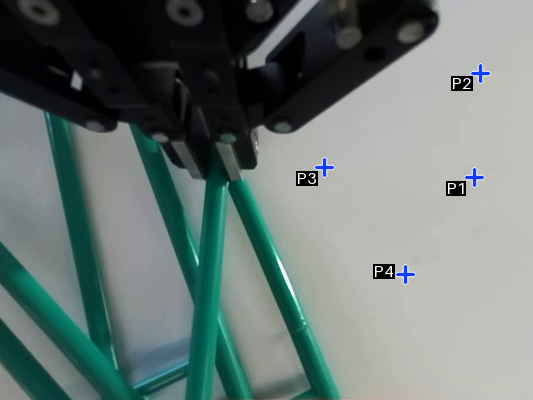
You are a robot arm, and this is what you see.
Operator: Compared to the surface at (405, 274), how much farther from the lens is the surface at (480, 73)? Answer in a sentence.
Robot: The surface at (480, 73) is 3.0 cm farther back.
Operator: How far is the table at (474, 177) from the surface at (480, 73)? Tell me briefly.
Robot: Roughly 5.9 cm in a straight line.
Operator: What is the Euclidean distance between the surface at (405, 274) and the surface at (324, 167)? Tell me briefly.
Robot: Somewhere around 6.0 cm.
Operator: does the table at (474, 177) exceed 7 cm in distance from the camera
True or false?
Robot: True
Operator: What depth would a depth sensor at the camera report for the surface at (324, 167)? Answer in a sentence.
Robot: It's about 17.7 cm away.
